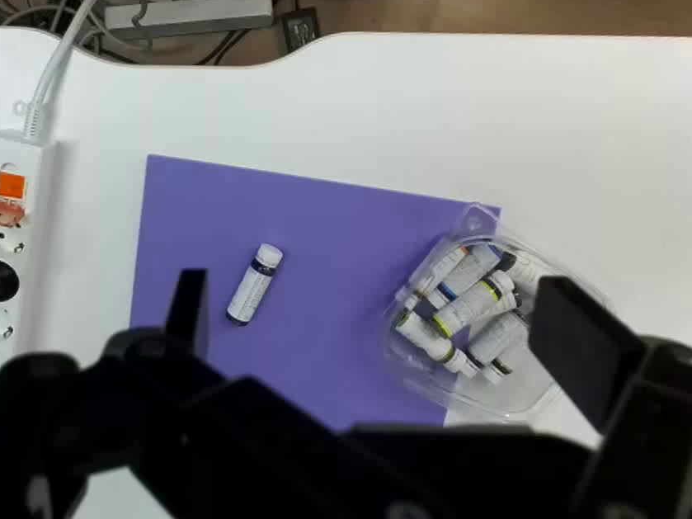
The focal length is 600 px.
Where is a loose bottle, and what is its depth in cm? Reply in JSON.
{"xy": [254, 289], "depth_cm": 55.2}
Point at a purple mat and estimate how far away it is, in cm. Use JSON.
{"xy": [341, 330], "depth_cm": 59.2}
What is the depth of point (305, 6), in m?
1.215
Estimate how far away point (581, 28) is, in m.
1.251
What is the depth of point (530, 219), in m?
0.564
